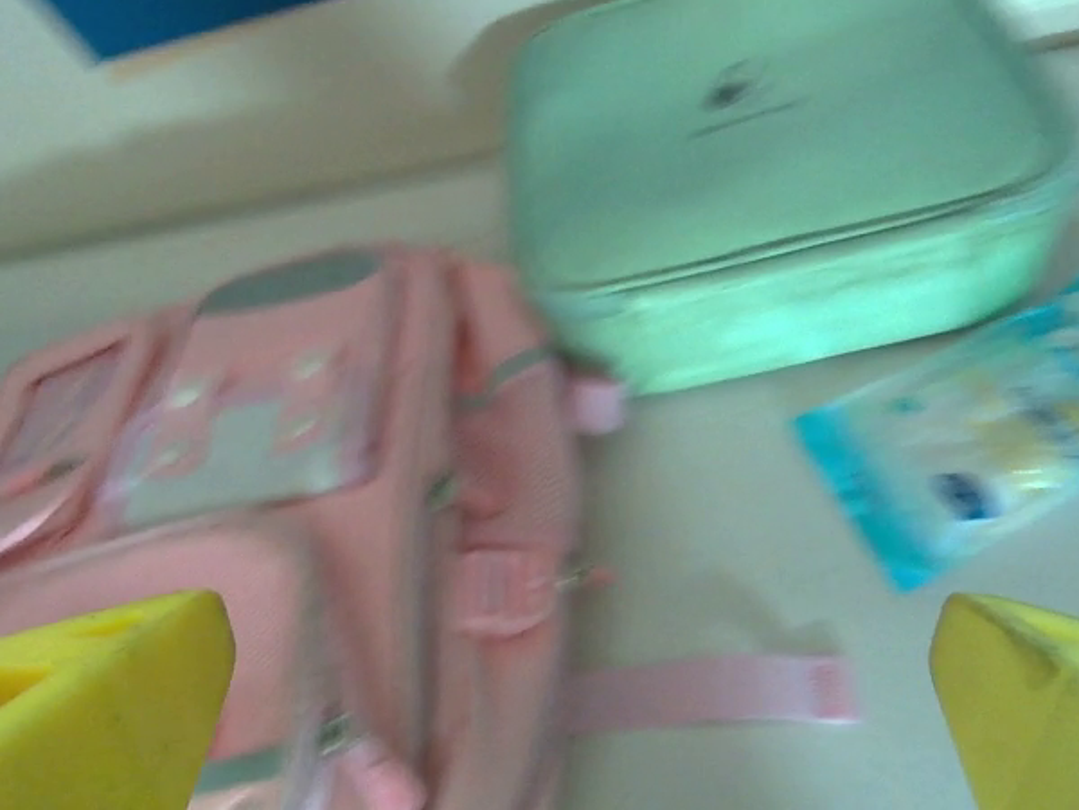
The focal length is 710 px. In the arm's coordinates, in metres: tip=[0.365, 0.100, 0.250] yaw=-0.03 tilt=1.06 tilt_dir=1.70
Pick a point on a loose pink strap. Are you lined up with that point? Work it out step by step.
Loose pink strap: pixel (702, 690)
Going straight down, the gripper lands at: (731, 763)
Gap right in the picture ~ -0.010 m
Gap up in the picture ~ 0.028 m
Picture right, in the arm's axes = (cos(yaw), sin(yaw)) = (cos(-0.03), sin(-0.03)) = (1.000, -0.030)
Picture up, in the arm's axes = (-sin(yaw), cos(yaw)) = (0.030, 1.000)
Move = gap right * picture right + gap up * picture up = -0.010 * (1.000, -0.030) + 0.028 * (0.030, 1.000) = (-0.009, 0.028) m
New position = tip + move = (0.365, 0.100) + (-0.009, 0.028) = (0.356, 0.128) m
Distance to move = sqrt((-0.009)**2 + 0.028**2) = 0.029 m
Lined up (within 0.02 m)? 0.029 >= 0.02, so no
